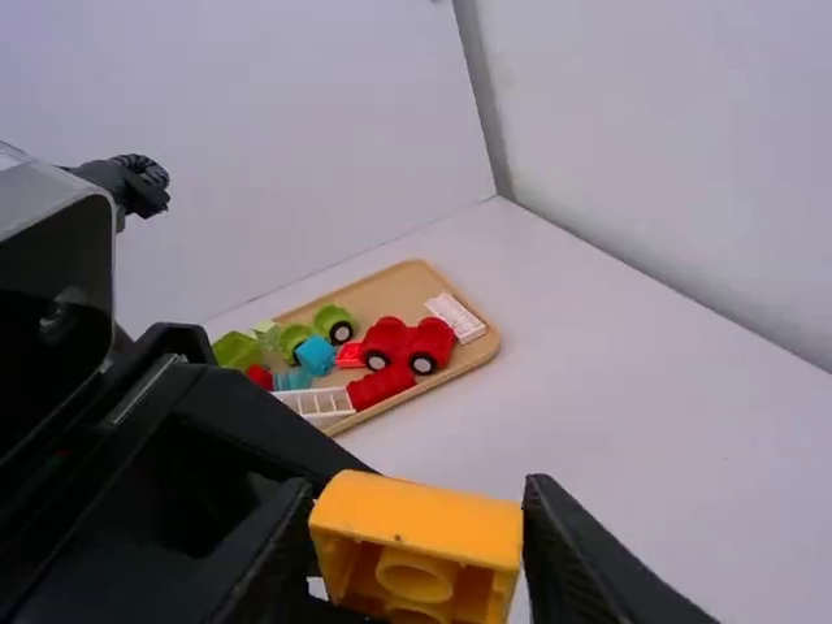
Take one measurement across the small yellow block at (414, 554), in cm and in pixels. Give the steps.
Real span ≈ 3.3 cm
Opposite edges: (311, 534), (517, 575)
Apparent span = √((517 − 311)² + (575 − 534)²) = 210 px
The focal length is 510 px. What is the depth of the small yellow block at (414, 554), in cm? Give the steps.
Depth = focal length × real span / apparent span = 510 × 3.3 / 210 = 8.0 cm
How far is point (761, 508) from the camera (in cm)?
31.4
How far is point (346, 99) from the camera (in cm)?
71.8
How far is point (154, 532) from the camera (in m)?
0.115
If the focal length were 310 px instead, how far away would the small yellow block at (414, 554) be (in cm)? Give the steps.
Depth = focal length × real span / apparent span = 310 × 3.3 / 210 = 4.9 cm
